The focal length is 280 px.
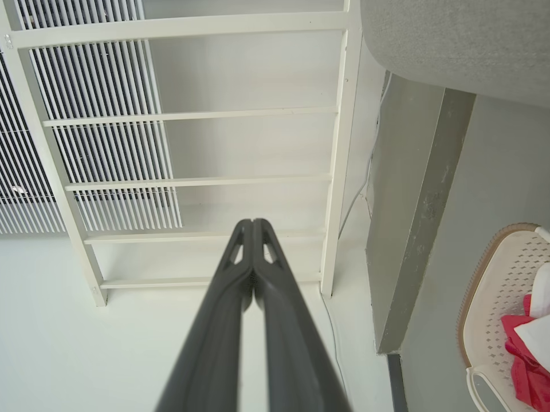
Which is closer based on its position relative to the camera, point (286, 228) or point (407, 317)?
point (407, 317)

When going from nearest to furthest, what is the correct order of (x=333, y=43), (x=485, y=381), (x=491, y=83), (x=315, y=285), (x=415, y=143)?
(x=491, y=83), (x=485, y=381), (x=415, y=143), (x=333, y=43), (x=315, y=285)

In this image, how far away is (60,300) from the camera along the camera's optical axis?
1.011 metres

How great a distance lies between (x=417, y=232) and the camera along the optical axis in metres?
0.792

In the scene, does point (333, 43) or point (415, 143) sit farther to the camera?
point (333, 43)

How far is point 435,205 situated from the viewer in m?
0.755

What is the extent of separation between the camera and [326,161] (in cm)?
109.5

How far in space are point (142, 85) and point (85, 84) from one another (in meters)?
0.161

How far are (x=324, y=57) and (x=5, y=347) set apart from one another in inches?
62.04

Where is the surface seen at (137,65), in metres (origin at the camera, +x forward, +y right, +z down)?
(0.728, -0.375, -0.390)

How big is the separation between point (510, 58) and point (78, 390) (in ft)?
4.383

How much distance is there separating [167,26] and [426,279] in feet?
3.220

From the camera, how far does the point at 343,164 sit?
83.6 centimetres

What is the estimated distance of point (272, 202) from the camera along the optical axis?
114.1 cm

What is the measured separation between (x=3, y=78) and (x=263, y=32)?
847 mm

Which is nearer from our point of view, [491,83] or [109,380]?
[491,83]

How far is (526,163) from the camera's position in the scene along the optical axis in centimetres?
52.4

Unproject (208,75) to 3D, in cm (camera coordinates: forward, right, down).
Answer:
(93.2, -22.2, -44.9)

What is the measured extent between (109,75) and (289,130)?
60.5 cm

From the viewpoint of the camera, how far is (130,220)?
3.196ft

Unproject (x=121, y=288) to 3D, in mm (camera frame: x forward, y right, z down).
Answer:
(1039, -595, 324)

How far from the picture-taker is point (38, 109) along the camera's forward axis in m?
0.708

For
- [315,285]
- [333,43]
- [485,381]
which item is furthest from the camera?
[315,285]
